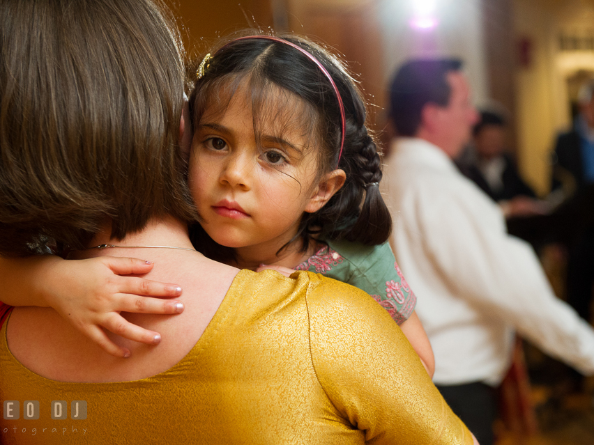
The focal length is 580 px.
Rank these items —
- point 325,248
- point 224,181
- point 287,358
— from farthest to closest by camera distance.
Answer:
point 325,248
point 224,181
point 287,358

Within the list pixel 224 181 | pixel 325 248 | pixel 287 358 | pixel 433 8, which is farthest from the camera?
pixel 433 8

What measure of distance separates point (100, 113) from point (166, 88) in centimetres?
10

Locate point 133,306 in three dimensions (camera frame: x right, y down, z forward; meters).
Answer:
(-0.20, 0.10, 0.71)

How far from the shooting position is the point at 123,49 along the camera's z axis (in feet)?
2.41

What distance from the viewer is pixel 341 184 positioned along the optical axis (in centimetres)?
108

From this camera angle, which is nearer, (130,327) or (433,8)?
(130,327)

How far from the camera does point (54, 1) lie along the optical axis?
2.39 feet

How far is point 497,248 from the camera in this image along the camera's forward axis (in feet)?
6.71

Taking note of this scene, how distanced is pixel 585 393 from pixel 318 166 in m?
4.06

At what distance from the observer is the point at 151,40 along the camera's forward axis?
30.2 inches

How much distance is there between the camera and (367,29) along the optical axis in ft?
17.0

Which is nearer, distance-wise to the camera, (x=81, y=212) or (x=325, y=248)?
(x=81, y=212)

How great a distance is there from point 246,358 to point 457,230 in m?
1.53

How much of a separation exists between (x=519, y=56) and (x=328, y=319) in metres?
5.60

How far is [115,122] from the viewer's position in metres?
0.71

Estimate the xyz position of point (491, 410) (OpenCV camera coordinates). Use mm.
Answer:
(718, 696, 2148)

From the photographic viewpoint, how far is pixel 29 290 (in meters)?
0.79

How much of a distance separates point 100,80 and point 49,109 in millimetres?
68

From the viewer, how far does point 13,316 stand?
32.7 inches

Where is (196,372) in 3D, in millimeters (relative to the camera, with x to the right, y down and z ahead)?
(-119, 178, 693)

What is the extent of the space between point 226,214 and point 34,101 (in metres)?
0.33

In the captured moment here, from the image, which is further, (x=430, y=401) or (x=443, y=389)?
(x=443, y=389)
